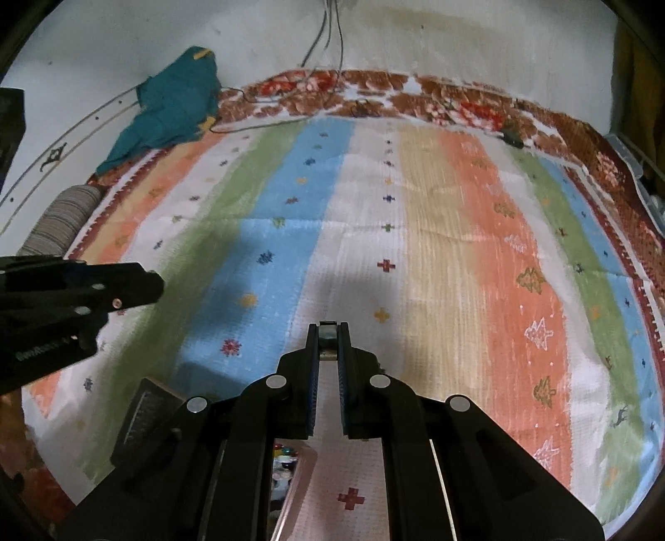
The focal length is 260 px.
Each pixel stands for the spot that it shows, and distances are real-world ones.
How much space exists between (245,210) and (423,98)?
62.5 cm

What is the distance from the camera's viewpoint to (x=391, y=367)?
0.681ft

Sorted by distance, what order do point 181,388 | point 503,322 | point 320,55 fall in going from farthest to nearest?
1. point 320,55
2. point 503,322
3. point 181,388

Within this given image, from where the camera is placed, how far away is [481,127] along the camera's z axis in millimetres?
527

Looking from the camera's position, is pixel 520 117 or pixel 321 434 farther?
pixel 520 117

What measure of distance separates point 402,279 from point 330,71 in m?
0.837

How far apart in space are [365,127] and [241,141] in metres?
0.289

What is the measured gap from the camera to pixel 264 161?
44.1cm

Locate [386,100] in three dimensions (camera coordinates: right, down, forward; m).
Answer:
(0.155, -0.491, 0.603)

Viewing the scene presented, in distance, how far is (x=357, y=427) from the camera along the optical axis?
0.217 feet

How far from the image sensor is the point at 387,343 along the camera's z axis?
0.221 m

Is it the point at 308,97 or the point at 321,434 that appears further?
the point at 308,97

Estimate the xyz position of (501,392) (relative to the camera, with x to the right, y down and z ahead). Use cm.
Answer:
(15.7, 11.2, 17.9)

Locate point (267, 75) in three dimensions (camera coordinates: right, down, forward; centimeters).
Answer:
(-24.3, -74.3, 73.3)

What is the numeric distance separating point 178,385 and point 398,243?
28.2cm

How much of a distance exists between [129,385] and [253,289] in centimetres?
18.7

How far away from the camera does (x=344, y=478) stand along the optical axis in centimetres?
14.6

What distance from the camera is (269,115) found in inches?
24.15

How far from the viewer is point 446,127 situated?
1.700 ft

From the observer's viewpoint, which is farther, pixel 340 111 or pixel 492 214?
pixel 340 111

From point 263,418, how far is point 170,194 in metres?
0.494

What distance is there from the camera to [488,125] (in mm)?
529

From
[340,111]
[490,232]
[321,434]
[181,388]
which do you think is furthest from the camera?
[340,111]
